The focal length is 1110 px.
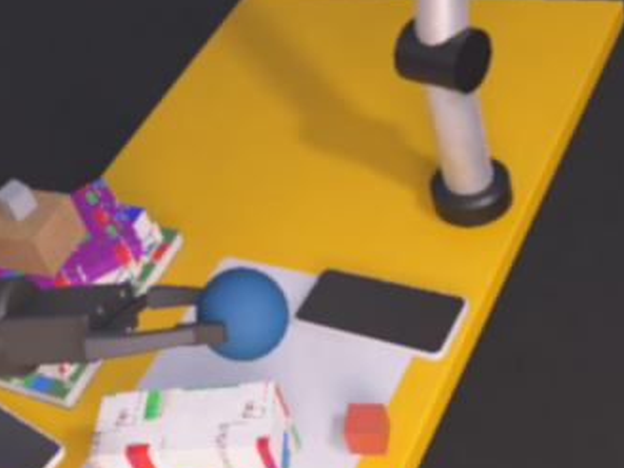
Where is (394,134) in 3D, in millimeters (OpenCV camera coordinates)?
(94, -115, 1308)

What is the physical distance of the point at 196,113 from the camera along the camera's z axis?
1434mm

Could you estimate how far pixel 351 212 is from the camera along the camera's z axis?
4.041 ft

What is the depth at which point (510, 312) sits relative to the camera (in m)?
2.140

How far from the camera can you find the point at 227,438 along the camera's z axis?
0.933m

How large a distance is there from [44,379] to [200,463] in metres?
0.265

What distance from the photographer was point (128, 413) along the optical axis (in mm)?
976

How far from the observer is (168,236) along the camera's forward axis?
124.5cm

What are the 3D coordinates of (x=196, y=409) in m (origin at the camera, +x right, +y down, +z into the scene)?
(-0.099, 0.152, 0.962)

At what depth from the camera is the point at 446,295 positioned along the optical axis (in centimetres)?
110.4

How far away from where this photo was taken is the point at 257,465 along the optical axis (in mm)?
937

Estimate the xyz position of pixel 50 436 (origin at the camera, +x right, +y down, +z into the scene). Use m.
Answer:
(-0.259, 0.202, 1.091)

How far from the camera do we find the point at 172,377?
111.9 centimetres
